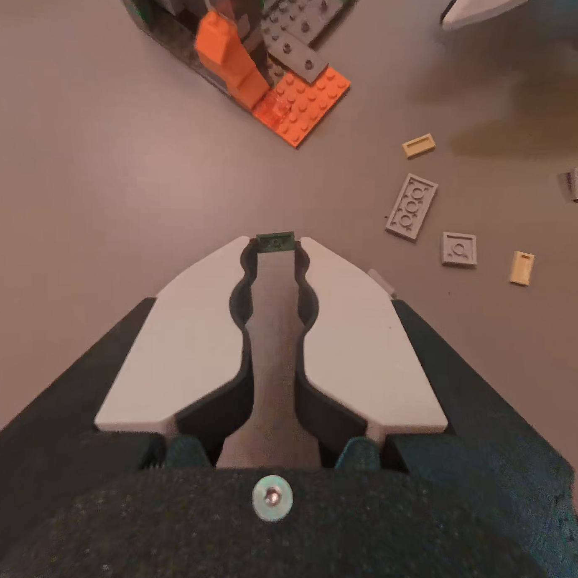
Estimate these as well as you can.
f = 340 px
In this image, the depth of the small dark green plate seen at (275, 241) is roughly 14.0 centimetres.
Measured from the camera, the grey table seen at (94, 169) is 18.8 centimetres away.
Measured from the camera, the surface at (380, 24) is 18.7 centimetres away.
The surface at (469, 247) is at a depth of 17.7 centimetres.
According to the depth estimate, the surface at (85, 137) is 18.9 centimetres from the camera.
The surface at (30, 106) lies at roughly 19.1 centimetres from the camera.
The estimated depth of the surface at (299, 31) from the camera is 18.1 centimetres.
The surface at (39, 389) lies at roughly 18.2 centimetres from the camera.
